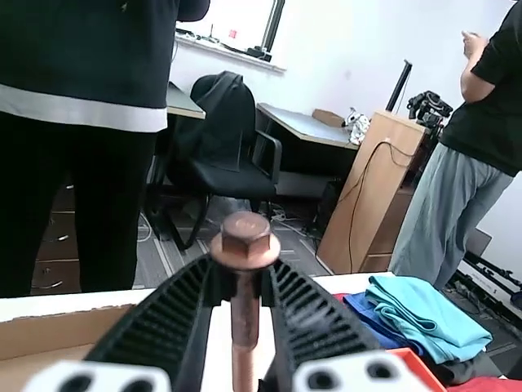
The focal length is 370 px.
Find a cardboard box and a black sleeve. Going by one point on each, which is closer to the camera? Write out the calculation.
Cardboard box: at (327, 118), depth ≈ 275.8 cm
Black sleeve: at (192, 11), depth ≈ 88.3 cm
Compare the depths: 88.3 < 275.8
Answer: black sleeve
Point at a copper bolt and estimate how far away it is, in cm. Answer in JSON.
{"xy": [245, 247], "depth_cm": 11.7}
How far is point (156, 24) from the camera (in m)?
0.80
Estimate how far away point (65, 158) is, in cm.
89.2
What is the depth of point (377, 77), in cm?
286.3
